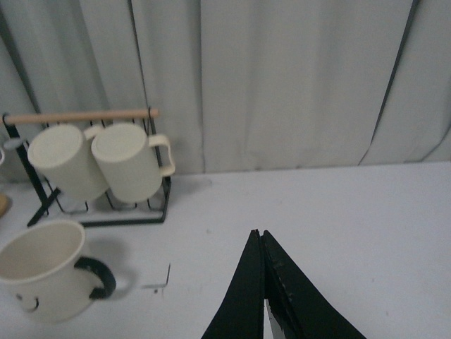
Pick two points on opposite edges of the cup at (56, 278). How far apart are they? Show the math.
Real size ≈ 11.8 cm
Edges: (26, 231), (78, 313)
Size in pixels = sqrt((78 - 26)^2 + (313 - 231)^2) = 97 px
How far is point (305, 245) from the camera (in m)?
0.43
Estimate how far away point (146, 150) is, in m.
0.39
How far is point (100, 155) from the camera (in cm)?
36.9
